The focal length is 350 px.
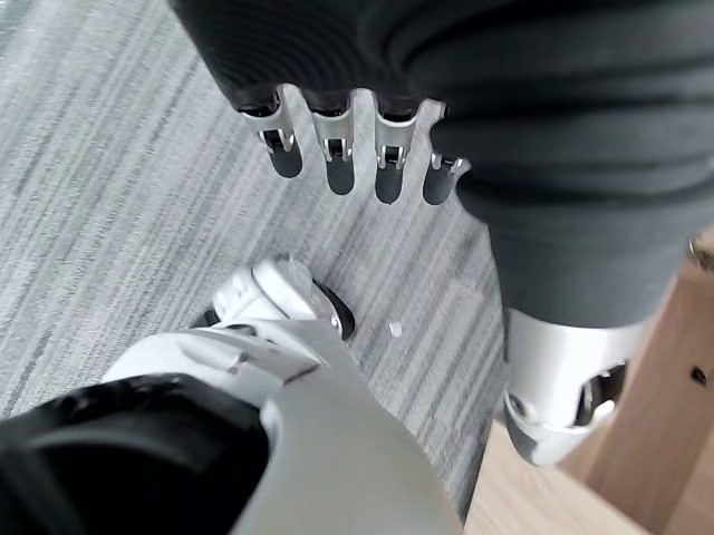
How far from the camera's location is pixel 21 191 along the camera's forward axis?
1.700 ft

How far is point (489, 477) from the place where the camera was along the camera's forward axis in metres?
0.675

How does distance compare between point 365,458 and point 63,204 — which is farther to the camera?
point 63,204

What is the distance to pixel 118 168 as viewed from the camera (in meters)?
0.540

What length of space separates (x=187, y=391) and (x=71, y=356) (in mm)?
589

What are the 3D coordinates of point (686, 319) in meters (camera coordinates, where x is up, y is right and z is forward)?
(-0.061, 0.599, 0.651)

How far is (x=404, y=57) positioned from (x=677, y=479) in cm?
93.4

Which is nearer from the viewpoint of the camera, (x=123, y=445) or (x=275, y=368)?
(x=123, y=445)

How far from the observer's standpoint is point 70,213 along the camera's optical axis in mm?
531

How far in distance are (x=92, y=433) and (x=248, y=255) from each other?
1.724 ft

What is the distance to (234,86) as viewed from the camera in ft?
0.315

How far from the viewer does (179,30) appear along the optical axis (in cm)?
54.6

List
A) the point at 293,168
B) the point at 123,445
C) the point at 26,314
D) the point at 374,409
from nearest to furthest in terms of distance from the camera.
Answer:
1. the point at 123,445
2. the point at 374,409
3. the point at 293,168
4. the point at 26,314

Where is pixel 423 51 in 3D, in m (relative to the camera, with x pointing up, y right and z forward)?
(0.038, 0.009, 0.056)

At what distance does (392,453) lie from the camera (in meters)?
0.118

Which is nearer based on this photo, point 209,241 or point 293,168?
point 293,168

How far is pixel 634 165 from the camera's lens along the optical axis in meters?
0.045

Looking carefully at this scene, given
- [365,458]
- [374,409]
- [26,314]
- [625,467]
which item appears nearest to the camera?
[365,458]

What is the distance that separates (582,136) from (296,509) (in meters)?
0.088

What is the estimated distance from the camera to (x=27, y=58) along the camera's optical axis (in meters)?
0.512

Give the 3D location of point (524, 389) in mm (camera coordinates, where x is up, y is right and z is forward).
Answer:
(-21, 33, 72)

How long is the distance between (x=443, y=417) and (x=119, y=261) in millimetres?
608

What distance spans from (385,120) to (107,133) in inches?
23.01
